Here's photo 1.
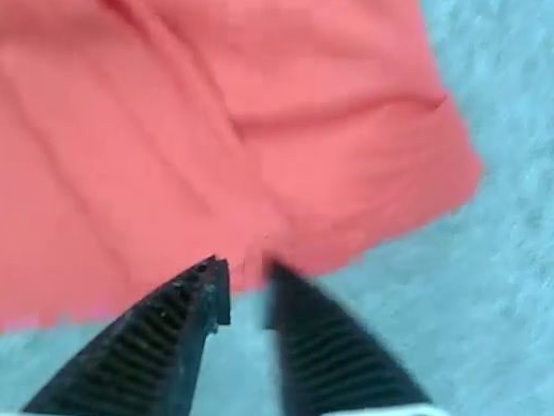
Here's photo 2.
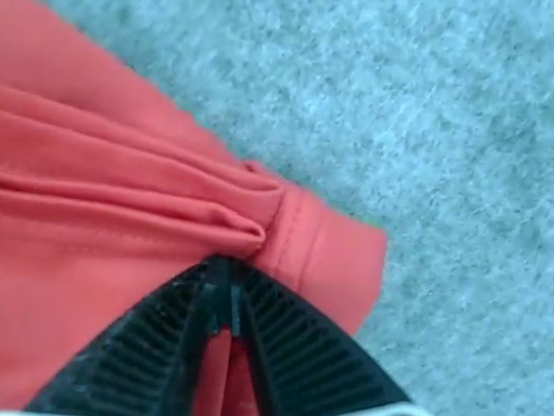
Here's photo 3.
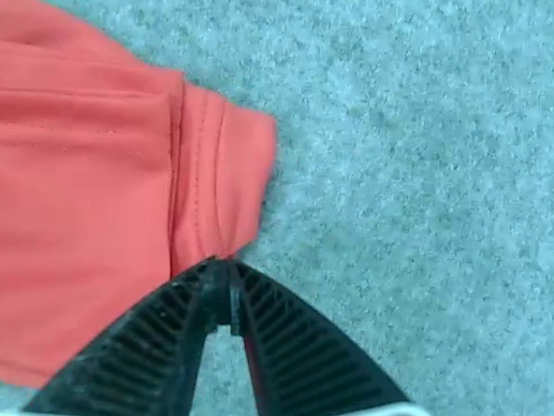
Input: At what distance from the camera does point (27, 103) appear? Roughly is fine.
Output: 6 inches
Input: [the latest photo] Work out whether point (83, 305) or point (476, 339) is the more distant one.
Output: Point (476, 339)
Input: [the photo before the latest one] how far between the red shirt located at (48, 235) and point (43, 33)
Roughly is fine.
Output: 2 inches
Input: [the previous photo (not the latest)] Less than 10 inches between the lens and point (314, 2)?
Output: Yes
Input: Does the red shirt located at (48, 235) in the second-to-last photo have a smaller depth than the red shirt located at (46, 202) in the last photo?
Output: Yes
